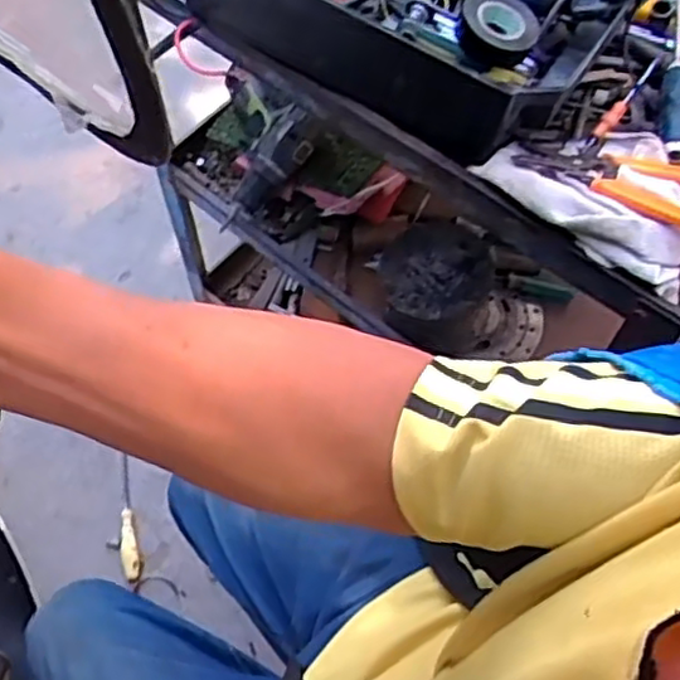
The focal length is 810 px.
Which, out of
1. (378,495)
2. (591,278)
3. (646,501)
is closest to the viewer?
(646,501)

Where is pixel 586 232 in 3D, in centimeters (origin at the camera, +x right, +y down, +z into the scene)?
(17.7, -7.7, 59.5)

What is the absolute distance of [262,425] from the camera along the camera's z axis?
34.3cm

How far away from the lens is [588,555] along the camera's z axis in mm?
339

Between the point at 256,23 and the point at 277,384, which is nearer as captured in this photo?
the point at 277,384

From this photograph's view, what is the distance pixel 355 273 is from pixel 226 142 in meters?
0.237

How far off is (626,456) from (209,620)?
38.67 inches

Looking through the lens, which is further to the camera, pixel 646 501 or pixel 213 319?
pixel 213 319

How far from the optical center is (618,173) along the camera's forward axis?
2.022 ft

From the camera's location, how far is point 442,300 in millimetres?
868

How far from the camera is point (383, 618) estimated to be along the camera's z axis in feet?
2.053

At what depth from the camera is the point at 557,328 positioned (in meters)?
0.961

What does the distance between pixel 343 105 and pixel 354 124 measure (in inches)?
0.71

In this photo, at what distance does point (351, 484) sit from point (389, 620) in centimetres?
29.0

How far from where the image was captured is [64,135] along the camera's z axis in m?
1.459

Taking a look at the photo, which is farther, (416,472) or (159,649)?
(159,649)

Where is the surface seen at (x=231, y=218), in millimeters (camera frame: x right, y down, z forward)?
(-134, -149, 990)

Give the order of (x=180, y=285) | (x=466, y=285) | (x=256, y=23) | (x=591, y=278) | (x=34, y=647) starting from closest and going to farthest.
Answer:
(x=591, y=278)
(x=256, y=23)
(x=34, y=647)
(x=466, y=285)
(x=180, y=285)

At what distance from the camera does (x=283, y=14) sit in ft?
2.110

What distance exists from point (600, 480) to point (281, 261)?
68.8 centimetres

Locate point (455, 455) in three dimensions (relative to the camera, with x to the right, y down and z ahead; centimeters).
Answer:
(5.2, 5.2, 36.3)

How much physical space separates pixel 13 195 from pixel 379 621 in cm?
116.2

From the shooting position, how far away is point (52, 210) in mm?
1429
